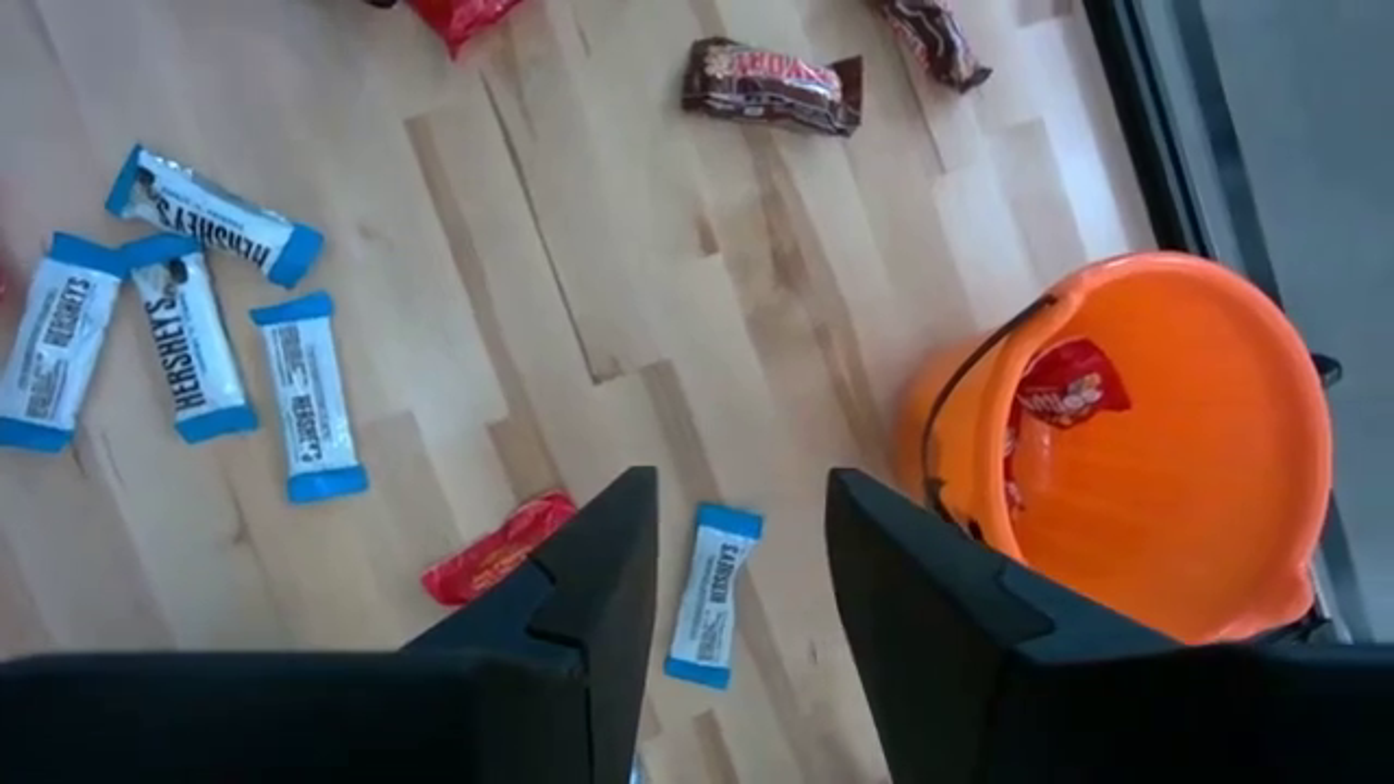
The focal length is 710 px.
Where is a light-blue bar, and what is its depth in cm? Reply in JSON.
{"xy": [708, 589], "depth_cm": 36.1}
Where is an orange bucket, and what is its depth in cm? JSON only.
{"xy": [1133, 456], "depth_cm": 37.3}
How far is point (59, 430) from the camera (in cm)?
30.4
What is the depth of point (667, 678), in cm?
37.1
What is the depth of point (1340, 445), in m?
1.54
